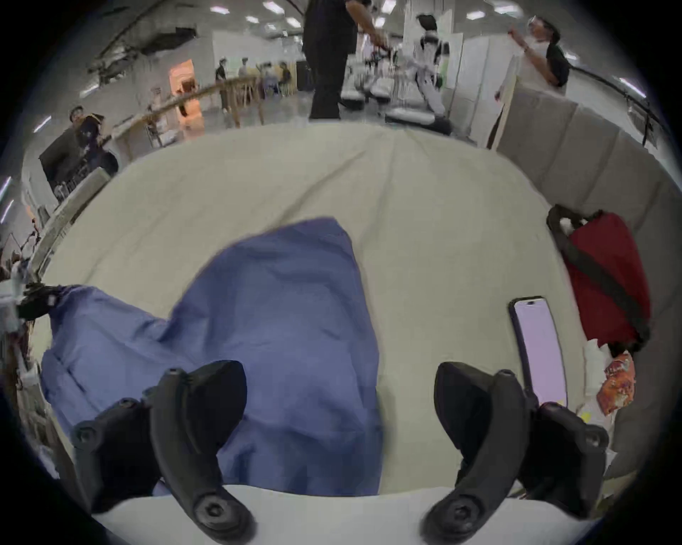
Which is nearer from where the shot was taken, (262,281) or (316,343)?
(316,343)

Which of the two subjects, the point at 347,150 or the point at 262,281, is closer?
the point at 262,281

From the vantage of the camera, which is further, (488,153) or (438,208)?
(488,153)

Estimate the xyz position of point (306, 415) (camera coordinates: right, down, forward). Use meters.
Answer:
(-0.024, 0.101, 0.118)

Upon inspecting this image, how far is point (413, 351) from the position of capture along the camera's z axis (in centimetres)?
15.5

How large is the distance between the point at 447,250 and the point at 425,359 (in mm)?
137

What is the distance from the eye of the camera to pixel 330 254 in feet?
0.665

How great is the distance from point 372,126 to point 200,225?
62.8cm

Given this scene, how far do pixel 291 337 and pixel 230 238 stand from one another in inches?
6.14

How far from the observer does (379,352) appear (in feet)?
0.509

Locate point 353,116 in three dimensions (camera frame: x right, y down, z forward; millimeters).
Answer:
(180, -2303, 2385)

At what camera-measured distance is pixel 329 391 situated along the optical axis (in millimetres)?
130

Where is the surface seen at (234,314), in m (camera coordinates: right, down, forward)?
(-0.094, 0.037, 0.161)

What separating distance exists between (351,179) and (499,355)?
0.320m

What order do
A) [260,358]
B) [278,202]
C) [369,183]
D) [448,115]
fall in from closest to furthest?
1. [260,358]
2. [278,202]
3. [369,183]
4. [448,115]

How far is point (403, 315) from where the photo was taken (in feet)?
0.572

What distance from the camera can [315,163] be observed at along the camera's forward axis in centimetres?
35.3

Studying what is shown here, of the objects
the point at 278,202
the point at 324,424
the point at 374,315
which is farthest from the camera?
the point at 278,202

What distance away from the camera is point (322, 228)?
0.752 ft

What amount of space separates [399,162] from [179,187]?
1.584 feet

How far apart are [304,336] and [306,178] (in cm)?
26.5

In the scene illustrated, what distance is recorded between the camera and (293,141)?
1.463 feet

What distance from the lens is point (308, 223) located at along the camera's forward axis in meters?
0.236
